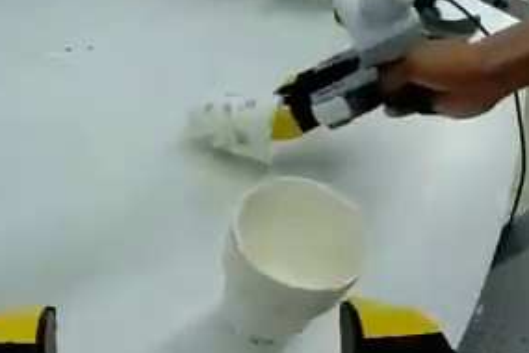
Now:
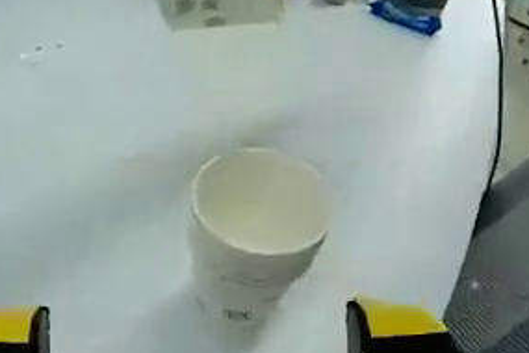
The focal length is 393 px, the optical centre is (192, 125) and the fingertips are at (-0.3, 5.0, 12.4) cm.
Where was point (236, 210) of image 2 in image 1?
[274, 241]
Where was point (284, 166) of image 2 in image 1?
[324, 200]
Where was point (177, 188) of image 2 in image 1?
[208, 207]
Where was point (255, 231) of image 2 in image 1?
[291, 263]
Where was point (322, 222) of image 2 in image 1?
[356, 259]
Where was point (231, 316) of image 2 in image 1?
[256, 342]
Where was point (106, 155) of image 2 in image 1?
[136, 166]
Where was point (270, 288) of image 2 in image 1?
[298, 319]
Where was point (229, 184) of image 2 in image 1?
[270, 215]
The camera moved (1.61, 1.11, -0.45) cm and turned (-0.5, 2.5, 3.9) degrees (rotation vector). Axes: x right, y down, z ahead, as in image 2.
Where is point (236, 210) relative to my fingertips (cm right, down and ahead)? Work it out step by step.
Same point in image 1: (274, 241)
Lens distortion: too large to triangulate
Estimated depth ≈ 19.3 cm
Right of the camera = (x - centre x) · depth / focal length = (236 - 192) · 19.3 / 393 = 2.2 cm
Down from the camera = (y - centre y) · depth / focal length = (210 - 125) · 19.3 / 393 = 4.2 cm
Offset = (right, down, depth) - fingertips = (2.2, 4.2, 19.3) - (-0.3, 5.0, 12.4) = (2.5, -0.8, 6.9) cm
Between the fingers? no
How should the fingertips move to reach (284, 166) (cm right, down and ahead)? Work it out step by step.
Same point in image 1: (324, 200)
Lens distortion: too large to triangulate
Estimated depth ≈ 21.7 cm
Right of the camera = (x - centre x) · depth / focal length = (284 - 192) · 21.7 / 393 = 5.1 cm
Down from the camera = (y - centre y) · depth / focal length = (166 - 125) · 21.7 / 393 = 2.3 cm
Offset = (right, down, depth) - fingertips = (5.1, 2.3, 21.7) - (-0.3, 5.0, 12.4) = (5.4, -2.7, 9.3) cm
Between the fingers? no
